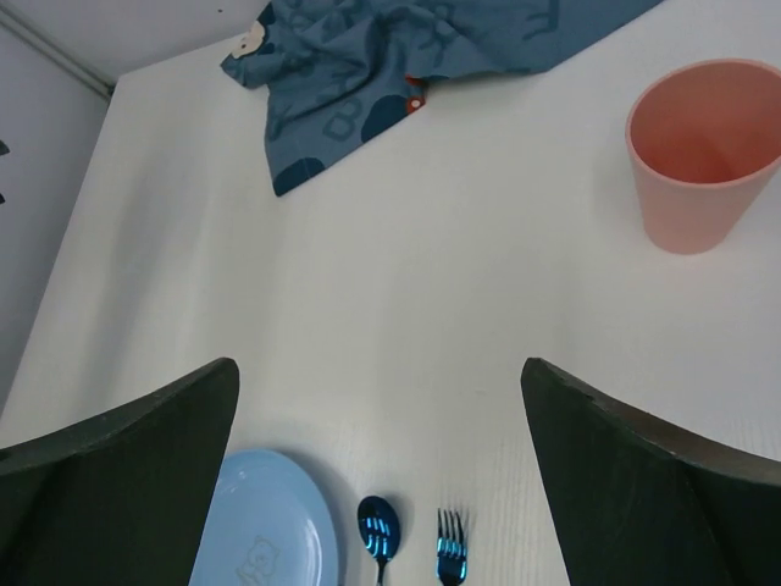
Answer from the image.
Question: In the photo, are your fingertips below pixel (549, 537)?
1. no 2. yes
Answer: 1. no

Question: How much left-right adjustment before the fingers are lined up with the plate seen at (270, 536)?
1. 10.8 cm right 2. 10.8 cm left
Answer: 2. 10.8 cm left

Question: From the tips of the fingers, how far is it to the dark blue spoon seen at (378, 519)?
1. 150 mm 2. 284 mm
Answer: 2. 284 mm

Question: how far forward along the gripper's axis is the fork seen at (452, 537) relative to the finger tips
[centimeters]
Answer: 1.5 cm

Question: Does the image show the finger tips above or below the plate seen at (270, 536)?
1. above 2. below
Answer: 1. above

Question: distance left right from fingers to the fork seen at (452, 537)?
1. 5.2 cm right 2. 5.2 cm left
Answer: 1. 5.2 cm right

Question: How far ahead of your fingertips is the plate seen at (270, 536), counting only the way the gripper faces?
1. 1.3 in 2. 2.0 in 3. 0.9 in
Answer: 1. 1.3 in

